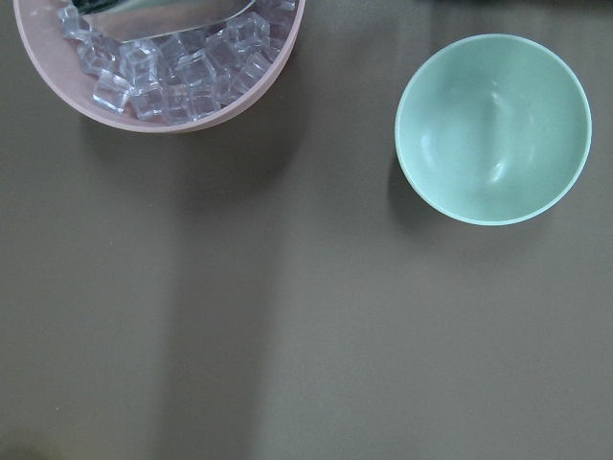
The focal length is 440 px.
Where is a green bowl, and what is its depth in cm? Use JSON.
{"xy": [492, 129], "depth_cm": 36.4}
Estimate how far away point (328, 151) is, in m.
0.380
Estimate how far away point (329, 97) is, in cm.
37.9
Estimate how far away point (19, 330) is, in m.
0.398
